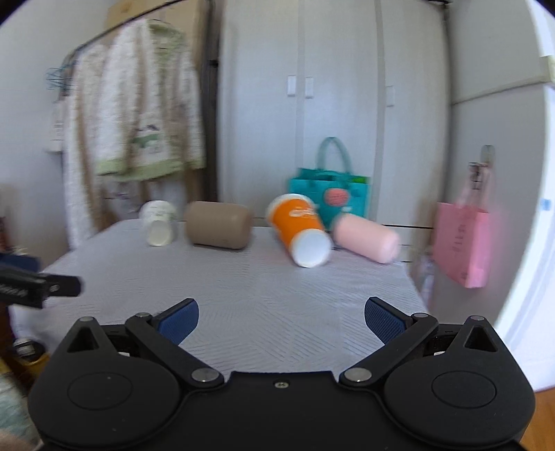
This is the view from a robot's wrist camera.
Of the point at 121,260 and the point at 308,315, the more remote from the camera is the point at 121,260.
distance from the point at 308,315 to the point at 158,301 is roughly 18.2 cm
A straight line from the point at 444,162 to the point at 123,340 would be 131.7 cm long.
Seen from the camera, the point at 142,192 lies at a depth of 129.3 cm.
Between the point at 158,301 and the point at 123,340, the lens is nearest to the point at 123,340.
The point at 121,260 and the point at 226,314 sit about 23.4 cm from each other.
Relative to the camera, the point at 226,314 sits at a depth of 27.6 cm.
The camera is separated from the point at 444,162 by 100.7 cm.
